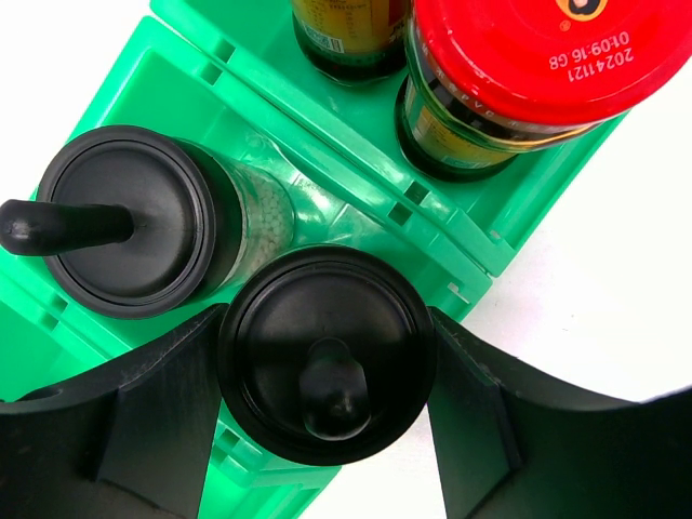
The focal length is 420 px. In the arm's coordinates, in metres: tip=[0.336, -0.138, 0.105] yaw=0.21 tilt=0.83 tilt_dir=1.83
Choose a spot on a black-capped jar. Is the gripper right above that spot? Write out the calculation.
Black-capped jar: pixel (324, 368)
Where the gripper would land: (326, 314)
Error right in the image ≈ 0.005 m
Error up in the image ≈ -0.002 m
Image right, in the arm's axes = (cos(yaw), sin(yaw)) = (cos(0.21), sin(0.21)) = (0.978, 0.208)
Image up, in the arm's axes = (-sin(yaw), cos(yaw)) = (-0.208, 0.978)
Move = error right * image right + error up * image up = 0.005 * (0.978, 0.208) + (-0.002) * (-0.208, 0.978) = (0.005, -0.001) m
Target = tip + move = (0.336, -0.138) + (0.005, -0.001) = (0.341, -0.139) m
Length of the move = sqrt(0.005^2 + (-0.001)^2) = 0.005 m
Lined up (within 0.02 m)? 0.005 < 0.02, so yes
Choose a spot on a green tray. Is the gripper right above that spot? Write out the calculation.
Green tray: pixel (476, 233)
Where the gripper would land: (326, 314)
Error right in the image ≈ 0.056 m
Error up in the image ≈ 0.030 m
Image right, in the arm's axes = (cos(yaw), sin(yaw)) = (cos(0.21), sin(0.21)) = (0.978, 0.208)
Image up, in the arm's axes = (-sin(yaw), cos(yaw)) = (-0.208, 0.978)
Move = error right * image right + error up * image up = 0.056 * (0.978, 0.208) + 0.030 * (-0.208, 0.978) = (0.049, 0.041) m
Target = tip + move = (0.336, -0.138) + (0.049, 0.041) = (0.385, -0.097) m
Length of the move = sqrt(0.049^2 + 0.041^2) = 0.064 m
Lined up (within 0.02 m)? 0.064 >= 0.02, so no
